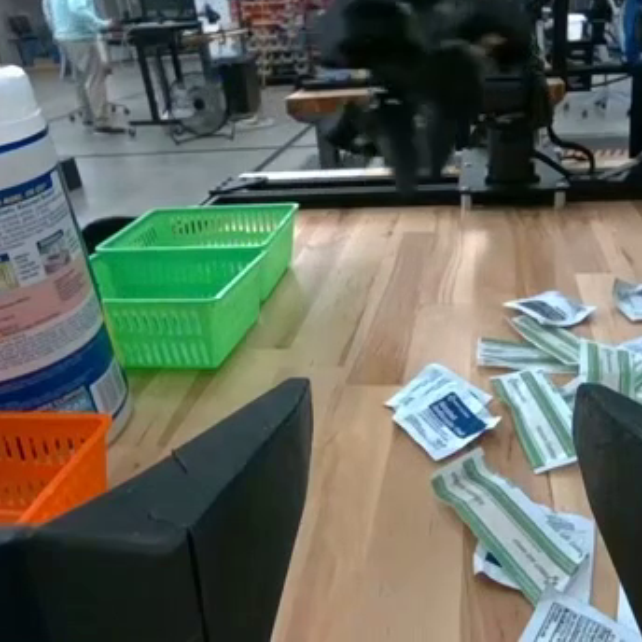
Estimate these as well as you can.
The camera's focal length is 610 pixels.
wondering how long the green-and-white strip at (493, 504) is
Use millimetres. No need to be exact. -> 87 mm.
Tell me how far into the scene the green-and-white strip at (493, 504) sits, measured from the camera. Use millimetres. No need to be exact. -> 303 mm.
